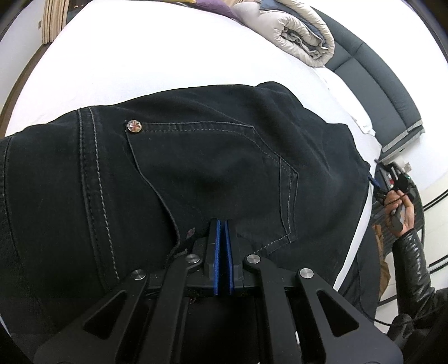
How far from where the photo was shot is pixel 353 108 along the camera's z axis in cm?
78.1

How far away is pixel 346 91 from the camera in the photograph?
86.0 centimetres

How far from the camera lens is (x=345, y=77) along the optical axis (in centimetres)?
107.8

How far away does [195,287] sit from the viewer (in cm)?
6.4

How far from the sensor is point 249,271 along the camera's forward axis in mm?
74
